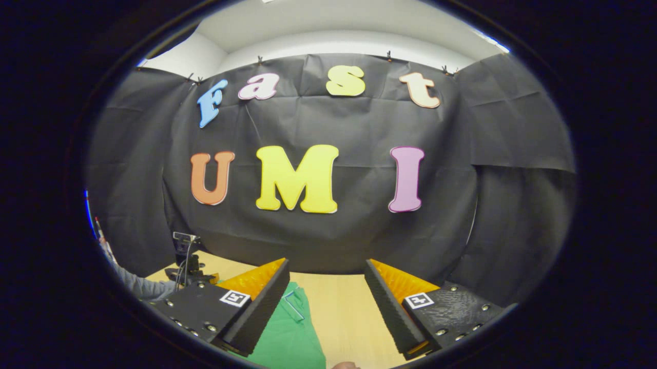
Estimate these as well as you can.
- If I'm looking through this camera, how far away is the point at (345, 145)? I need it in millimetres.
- It's roughly 700 mm from the lens.
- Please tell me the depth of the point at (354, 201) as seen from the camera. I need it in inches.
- Roughly 27.2 in.
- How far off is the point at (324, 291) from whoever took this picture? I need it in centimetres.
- 55.2 cm or so.
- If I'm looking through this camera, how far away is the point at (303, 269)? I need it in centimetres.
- It's roughly 70.3 cm from the lens.
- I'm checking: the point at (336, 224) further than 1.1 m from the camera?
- No.
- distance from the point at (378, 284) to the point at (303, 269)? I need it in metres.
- Approximately 0.718 m.
